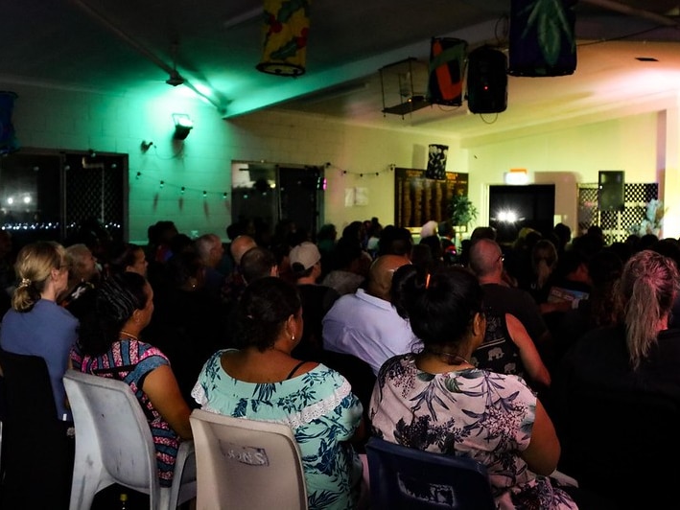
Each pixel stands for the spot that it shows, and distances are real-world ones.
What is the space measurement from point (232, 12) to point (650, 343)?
15.2ft

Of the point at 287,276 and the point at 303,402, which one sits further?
the point at 287,276

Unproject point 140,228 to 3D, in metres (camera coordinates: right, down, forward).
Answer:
(-2.50, -0.33, 8.72)

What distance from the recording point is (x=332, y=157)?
35.7ft

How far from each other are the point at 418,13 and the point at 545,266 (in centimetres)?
263

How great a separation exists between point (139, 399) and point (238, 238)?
9.39 feet

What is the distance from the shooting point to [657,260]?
8.22ft

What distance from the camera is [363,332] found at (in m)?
3.19

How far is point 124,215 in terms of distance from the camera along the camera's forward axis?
8.60m

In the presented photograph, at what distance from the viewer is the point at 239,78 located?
8.06 meters

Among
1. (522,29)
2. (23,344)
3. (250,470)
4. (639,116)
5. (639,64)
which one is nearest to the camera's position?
(250,470)

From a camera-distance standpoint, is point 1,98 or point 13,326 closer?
point 13,326

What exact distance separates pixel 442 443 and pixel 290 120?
8.86m

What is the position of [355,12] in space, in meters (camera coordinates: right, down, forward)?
(0.13, -2.09, 5.97)

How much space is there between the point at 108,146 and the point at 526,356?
6770mm

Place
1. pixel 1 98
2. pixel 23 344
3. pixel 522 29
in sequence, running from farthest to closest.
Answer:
pixel 1 98, pixel 522 29, pixel 23 344

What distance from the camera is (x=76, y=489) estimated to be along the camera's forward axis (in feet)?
8.40

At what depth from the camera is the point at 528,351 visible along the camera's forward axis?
282 cm

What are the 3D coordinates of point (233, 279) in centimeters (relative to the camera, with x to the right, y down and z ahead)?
(-67, 15, 439)

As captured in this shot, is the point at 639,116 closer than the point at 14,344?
No

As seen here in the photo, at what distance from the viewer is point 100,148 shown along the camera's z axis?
8.29m

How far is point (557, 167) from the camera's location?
13045 mm

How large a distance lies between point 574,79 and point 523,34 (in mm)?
5445
